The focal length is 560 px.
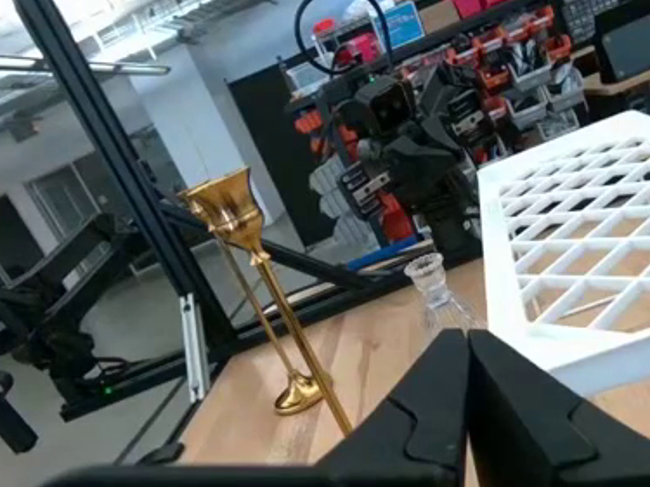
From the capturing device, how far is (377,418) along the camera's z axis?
0.069 m

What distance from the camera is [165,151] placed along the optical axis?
4933 millimetres

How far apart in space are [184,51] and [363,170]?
4630 mm

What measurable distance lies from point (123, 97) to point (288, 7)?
1.551 meters

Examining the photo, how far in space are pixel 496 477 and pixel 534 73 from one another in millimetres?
2221

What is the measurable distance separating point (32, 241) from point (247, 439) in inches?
187.32

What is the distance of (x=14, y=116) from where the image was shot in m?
4.601

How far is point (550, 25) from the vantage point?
6.727ft

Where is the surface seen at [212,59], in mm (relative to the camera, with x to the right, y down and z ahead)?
(-900, -1504, 4784)

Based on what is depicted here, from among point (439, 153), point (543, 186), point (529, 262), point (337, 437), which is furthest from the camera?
point (439, 153)

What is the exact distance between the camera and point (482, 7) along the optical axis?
2082 millimetres

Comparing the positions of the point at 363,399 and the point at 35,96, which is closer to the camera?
the point at 363,399

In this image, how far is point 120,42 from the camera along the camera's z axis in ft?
15.328

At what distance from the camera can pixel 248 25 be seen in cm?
467.1

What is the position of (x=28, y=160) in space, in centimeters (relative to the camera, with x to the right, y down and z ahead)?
(-224.5, -63.5, 465.5)

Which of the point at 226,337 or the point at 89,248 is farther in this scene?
the point at 89,248

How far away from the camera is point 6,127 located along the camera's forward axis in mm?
4605

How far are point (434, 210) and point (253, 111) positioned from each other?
12.171 feet

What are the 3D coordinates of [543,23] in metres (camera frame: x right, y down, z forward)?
(0.828, -0.837, 2.037)

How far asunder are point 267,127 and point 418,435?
4308 mm

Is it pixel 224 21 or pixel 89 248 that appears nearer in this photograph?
pixel 89 248

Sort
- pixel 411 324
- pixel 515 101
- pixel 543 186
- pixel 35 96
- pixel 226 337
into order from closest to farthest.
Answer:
pixel 543 186 < pixel 411 324 < pixel 226 337 < pixel 515 101 < pixel 35 96

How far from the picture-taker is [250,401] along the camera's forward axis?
647mm
